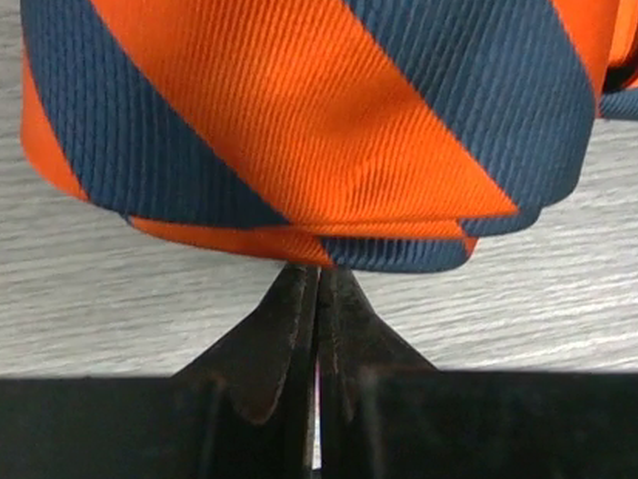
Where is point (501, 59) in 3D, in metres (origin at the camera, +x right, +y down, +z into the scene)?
(0.023, -0.023, 0.082)

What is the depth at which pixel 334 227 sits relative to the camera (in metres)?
0.092

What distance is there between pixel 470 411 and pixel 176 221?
61 mm

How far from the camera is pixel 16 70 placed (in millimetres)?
114

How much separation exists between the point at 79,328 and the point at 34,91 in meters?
0.075

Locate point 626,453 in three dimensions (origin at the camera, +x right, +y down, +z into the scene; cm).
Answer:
(1.5, 1.0, 3.3)

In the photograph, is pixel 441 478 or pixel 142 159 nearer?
pixel 441 478

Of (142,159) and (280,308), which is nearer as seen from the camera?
(142,159)

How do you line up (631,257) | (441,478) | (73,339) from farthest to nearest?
(631,257) > (73,339) > (441,478)

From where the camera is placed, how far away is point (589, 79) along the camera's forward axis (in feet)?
0.294

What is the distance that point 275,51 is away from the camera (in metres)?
0.076

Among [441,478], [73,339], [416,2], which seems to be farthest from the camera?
[73,339]

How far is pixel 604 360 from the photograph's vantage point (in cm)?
20.0

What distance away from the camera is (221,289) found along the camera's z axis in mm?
151

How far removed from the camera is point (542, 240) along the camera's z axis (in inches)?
6.61

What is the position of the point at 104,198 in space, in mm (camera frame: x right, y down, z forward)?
(-28, -5, 87)

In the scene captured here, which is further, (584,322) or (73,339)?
(584,322)

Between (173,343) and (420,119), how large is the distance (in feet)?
0.307

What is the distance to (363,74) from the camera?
0.259 ft

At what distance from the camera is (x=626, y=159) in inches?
6.34

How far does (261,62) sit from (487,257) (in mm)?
105

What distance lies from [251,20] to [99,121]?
2.3cm
